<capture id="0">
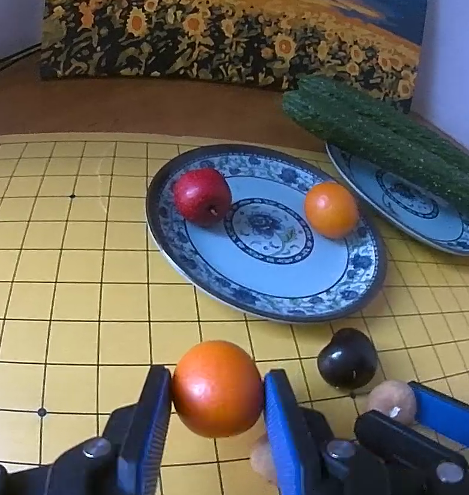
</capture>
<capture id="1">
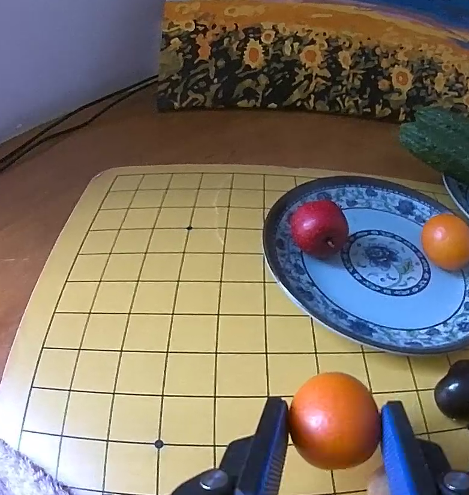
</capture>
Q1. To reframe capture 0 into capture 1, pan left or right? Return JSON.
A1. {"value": "left"}

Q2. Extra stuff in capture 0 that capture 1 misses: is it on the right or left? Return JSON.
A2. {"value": "right"}

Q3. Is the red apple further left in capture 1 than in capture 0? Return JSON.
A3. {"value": "no"}

